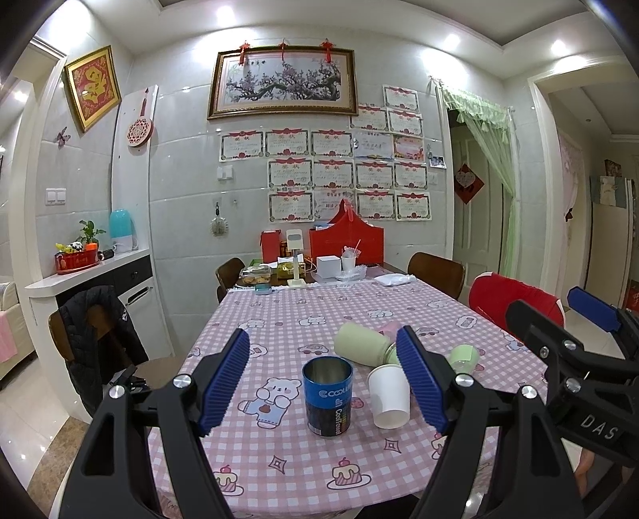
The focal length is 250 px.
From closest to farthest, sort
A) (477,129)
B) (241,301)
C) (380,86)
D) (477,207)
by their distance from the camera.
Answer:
1. (241,301)
2. (380,86)
3. (477,129)
4. (477,207)

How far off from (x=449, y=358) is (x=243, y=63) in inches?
74.82

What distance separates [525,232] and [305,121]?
7.066 ft

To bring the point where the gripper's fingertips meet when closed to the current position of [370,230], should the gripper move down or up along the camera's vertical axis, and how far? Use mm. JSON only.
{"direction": "up", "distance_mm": 237}

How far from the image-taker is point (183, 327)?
152.0 cm

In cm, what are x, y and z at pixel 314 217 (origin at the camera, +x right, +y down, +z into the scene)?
(-4.1, -30.4, 150.9)

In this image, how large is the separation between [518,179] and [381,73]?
1.569m

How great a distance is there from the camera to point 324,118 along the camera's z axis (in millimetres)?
1378

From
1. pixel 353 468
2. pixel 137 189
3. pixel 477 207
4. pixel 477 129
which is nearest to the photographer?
pixel 353 468

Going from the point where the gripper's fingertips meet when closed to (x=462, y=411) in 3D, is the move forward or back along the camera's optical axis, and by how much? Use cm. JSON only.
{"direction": "back", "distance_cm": 7.1}

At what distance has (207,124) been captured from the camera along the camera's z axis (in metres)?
1.270

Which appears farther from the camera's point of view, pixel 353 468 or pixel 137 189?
pixel 137 189

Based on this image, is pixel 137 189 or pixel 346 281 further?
pixel 137 189

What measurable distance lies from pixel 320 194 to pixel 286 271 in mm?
611

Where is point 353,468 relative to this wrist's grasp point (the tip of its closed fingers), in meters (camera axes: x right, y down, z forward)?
(0.042, 0.229, 0.109)

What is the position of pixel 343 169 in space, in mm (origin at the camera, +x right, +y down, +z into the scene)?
(139, -609, 1470)

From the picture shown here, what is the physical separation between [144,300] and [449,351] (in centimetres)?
159.8

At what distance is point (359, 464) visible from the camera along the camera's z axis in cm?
24.6

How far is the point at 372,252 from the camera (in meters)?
1.386

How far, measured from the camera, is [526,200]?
1.652 meters

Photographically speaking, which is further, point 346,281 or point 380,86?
point 380,86

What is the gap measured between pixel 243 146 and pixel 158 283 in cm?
107.4

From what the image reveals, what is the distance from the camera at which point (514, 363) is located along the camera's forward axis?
39.4 centimetres

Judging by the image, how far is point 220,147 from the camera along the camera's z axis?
52.08 inches

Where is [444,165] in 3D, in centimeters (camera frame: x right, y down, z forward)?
(91.5, -74.6, 155.6)

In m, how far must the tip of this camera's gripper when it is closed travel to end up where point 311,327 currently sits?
0.557

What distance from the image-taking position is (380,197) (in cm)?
154.3
